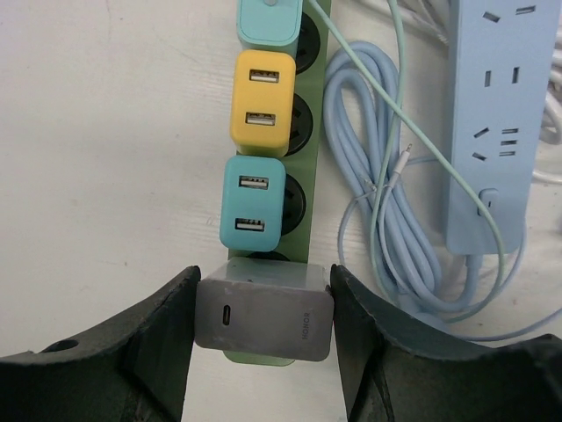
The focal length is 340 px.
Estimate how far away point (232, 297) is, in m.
0.121
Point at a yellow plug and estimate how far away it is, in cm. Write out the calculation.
Location: (264, 74)
Edges: (233, 100), (291, 106)
Apparent size = sqrt((291 - 233)^2 + (106 - 100)^2) = 58 px
Actual size ≈ 2.4 cm
Distance from the camera = focal length * actual size / apparent size = 340 * 2.4 / 58 = 14.1 cm
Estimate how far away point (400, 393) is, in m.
0.061
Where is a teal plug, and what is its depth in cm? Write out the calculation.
Location: (268, 24)
Edges: (238, 29), (299, 29)
Apparent size = 299 - 238 = 61 px
Actual size ≈ 2.6 cm
Distance from the camera = focal length * actual size / apparent size = 340 * 2.6 / 61 = 14.5 cm
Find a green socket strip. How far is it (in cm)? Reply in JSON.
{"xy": [293, 246], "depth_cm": 18.8}
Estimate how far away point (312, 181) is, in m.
0.185
